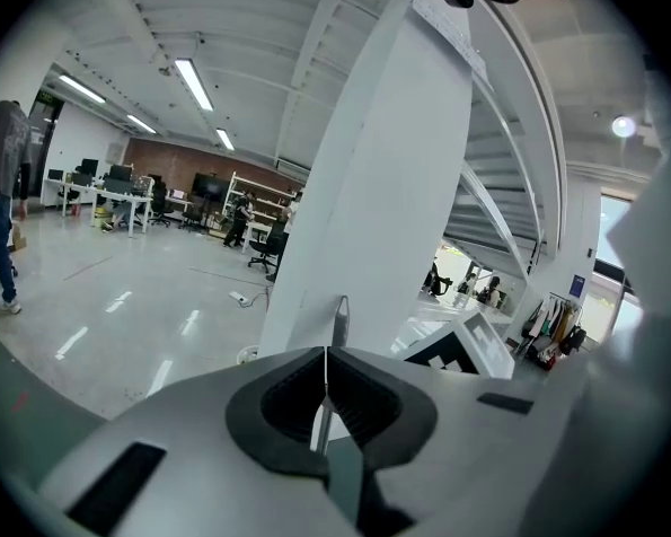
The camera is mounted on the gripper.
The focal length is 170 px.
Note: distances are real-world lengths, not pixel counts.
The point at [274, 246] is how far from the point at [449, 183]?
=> 138.6 inches
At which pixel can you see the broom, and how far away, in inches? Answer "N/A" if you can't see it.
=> N/A
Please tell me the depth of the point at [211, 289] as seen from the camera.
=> 78.9 inches
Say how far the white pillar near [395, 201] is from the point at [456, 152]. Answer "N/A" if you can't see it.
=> 7.2 inches
